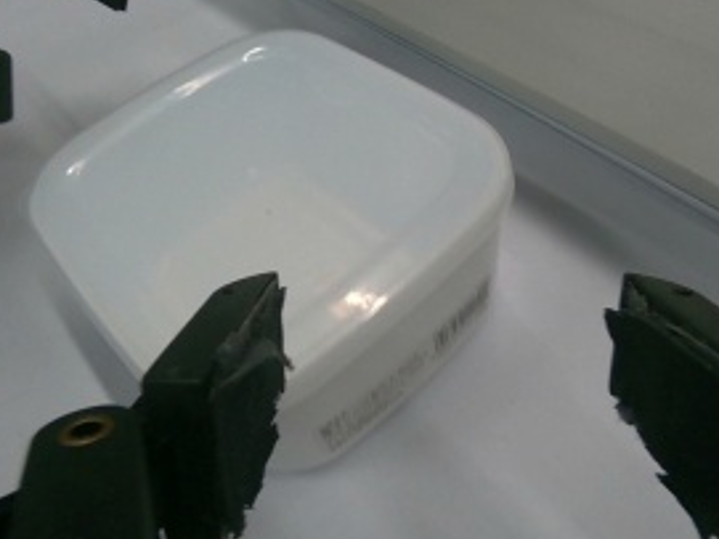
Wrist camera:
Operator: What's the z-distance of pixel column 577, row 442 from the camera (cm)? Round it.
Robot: Somewhere near 17 centimeters.
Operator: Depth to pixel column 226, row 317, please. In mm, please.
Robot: Approximately 85 millimeters.
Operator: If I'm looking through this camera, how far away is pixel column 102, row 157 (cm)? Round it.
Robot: Maybe 18 centimeters.
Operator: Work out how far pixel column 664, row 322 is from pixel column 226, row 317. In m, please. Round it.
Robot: About 0.06 meters.
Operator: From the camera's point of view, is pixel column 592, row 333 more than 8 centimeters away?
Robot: yes
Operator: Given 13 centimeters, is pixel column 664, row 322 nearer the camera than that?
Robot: yes
